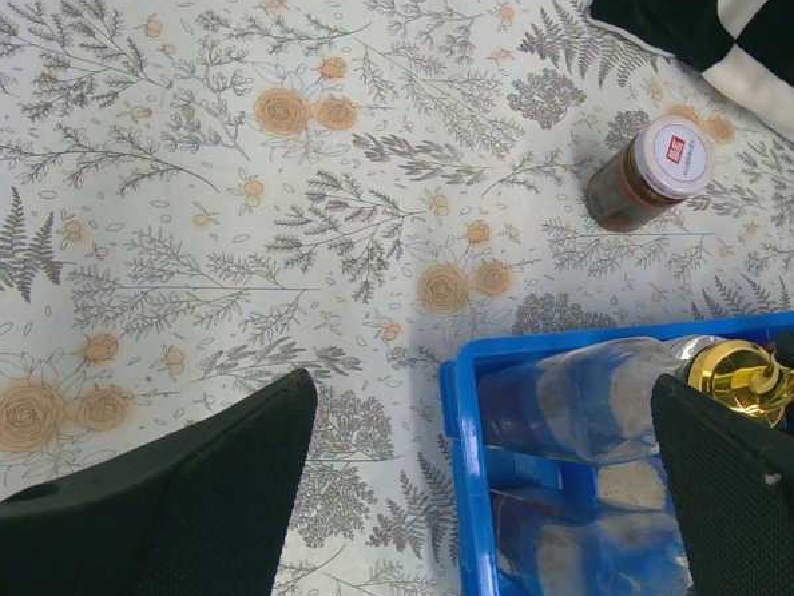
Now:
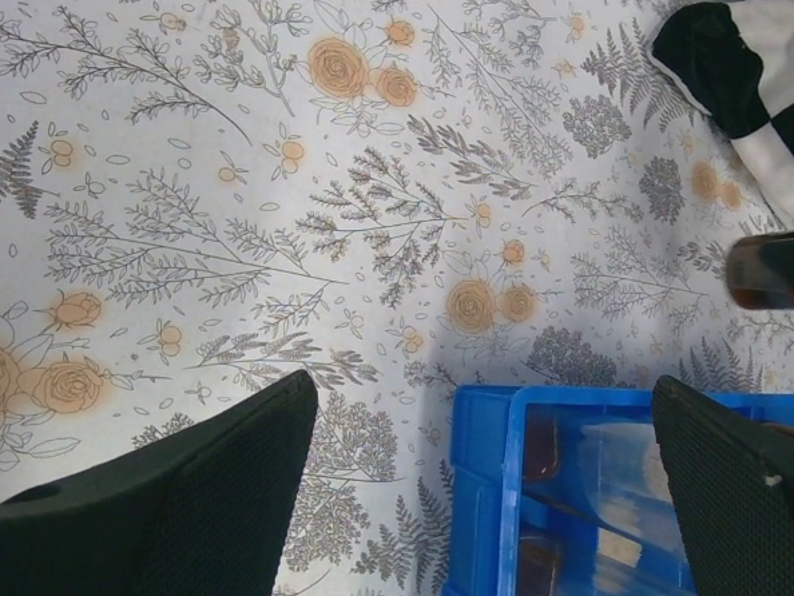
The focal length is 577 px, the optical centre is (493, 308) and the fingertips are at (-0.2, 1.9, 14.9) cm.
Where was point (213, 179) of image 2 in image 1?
[190, 226]
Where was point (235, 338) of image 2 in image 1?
[229, 351]
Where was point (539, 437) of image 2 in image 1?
[497, 390]
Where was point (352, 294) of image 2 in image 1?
[325, 297]
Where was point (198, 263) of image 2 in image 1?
[188, 295]
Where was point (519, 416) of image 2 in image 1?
[467, 370]
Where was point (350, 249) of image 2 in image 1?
[318, 259]
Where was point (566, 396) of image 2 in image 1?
[518, 345]
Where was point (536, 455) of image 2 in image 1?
[501, 407]
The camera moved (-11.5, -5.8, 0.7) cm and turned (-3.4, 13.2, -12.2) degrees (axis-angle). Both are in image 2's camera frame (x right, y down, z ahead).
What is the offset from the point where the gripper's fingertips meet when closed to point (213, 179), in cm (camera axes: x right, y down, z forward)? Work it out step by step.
Match in image 1: (190, 226)
Lens distortion: small
With the camera's turn undone = (190, 226) rotated by (3.4, -13.2, 12.2) degrees = (22, 84)
Shift in x = 22 - 213 = -191 px
Pixels from centre = 22 - 493 = -471 px
Depth = (focal length * move right - pixels from centre * move ahead) / shift = (577 * (-11.5) - (-471) * 0.7) / (-191) = (-6635.5 - (-329.7)) / (-191) = -6305.8 / (-191) = 33.0 cm
Right of the camera ≈ -16.2 cm
Down from the camera ≈ -7.4 cm
Offset = (right, down, depth) - fingertips = (-16.2, -7.4, 33.0) - (-0.2, 1.9, 14.9) = (-16.0, -9.3, 18.1) cm
If I closed now, would that point be between the fingertips? no
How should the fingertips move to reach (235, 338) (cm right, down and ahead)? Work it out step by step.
Match in image 1: (229, 351)
Lens distortion: small
With the camera's turn undone = (229, 351) rotated by (3.4, -13.2, 12.2) degrees = (47, 240)
Shift in x = 47 - 235 = -188 px
Pixels from centre = 47 - 493 = -446 px
Depth = (focal length * move right - pixels from centre * move ahead) / shift = (577 * (-11.5) - (-446) * 0.7) / (-188) = (-6635.5 - (-312.2)) / (-188) = -6323.3 / (-188) = 33.6 cm
Right of the camera = (x - centre x) * depth / focal length = (235 - 493) * 33.6 / 577 = -15.0 cm
Down from the camera = (y - centre y) * depth / focal length = (338 - 308) * 33.6 / 577 = 1.7 cm
Offset = (right, down, depth) - fingertips = (-15.0, 1.7, 33.6) - (-0.2, 1.9, 14.9) = (-14.8, -0.2, 18.7) cm
If I closed now, would that point be between the fingertips? no
